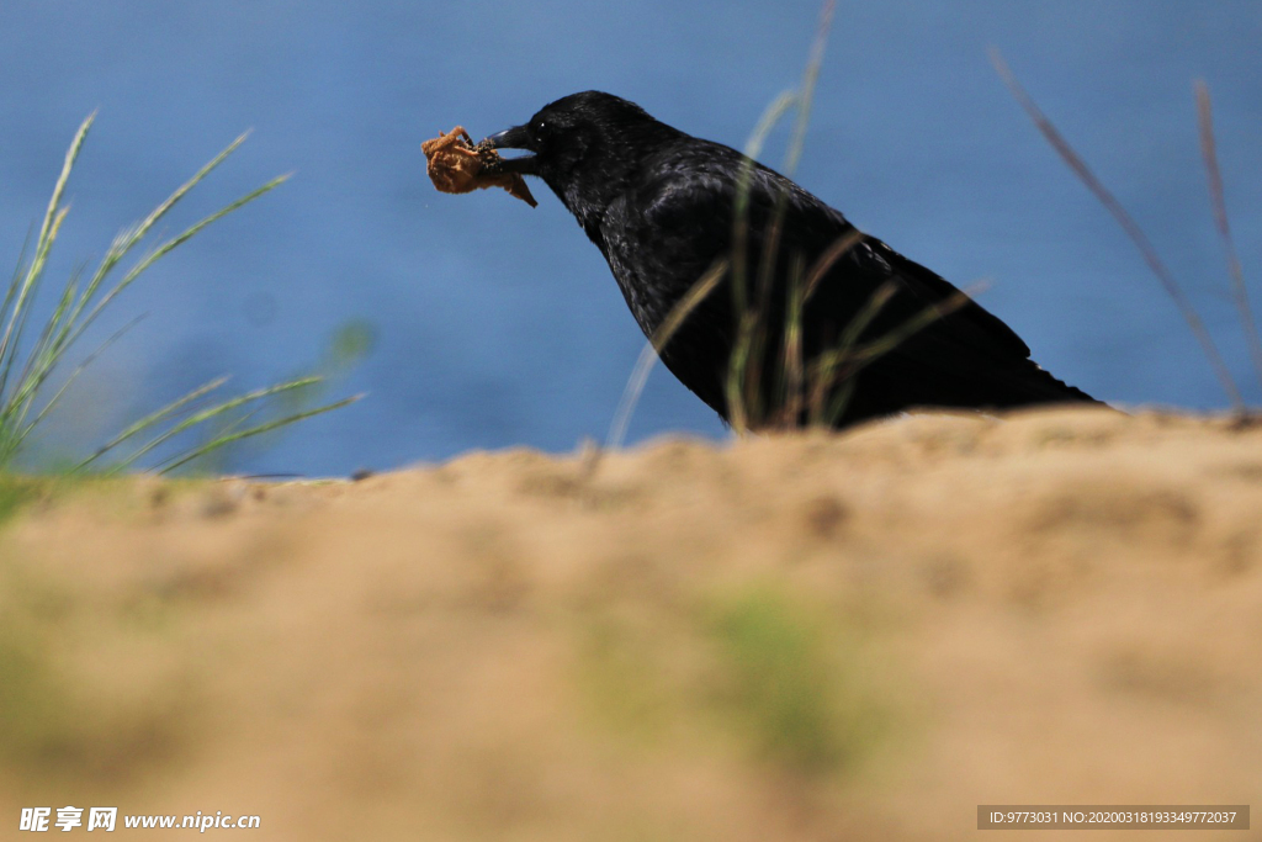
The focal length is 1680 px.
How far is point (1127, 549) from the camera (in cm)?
59.5
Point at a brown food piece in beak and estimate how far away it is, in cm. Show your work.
Position in the image: (470, 167)
Endpoints: (420, 146), (537, 202)
Apparent span = √((537 - 420)² + (202 - 146)²) = 130 px
Actual span ≈ 8.3 cm
Distance from the camera = focal length × actual span / apparent span = 1680 × 8.3 / 130 = 107.3 cm
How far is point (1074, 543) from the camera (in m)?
0.594
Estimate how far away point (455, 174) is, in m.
1.062
